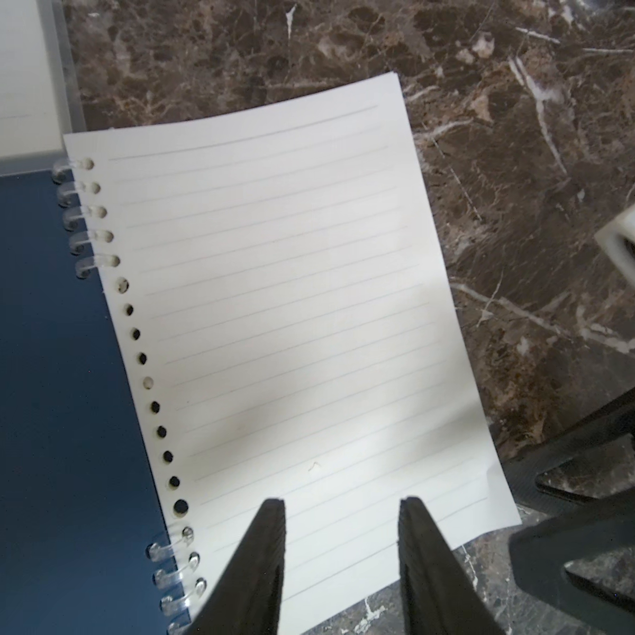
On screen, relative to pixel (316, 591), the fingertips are higher.
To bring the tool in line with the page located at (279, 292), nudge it left.
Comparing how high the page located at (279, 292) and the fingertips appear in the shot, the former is higher.
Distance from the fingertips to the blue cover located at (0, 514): 0.135 m.
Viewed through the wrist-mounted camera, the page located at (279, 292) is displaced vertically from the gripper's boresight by 0.023 m up.
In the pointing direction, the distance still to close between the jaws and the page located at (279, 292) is 0.088 m.
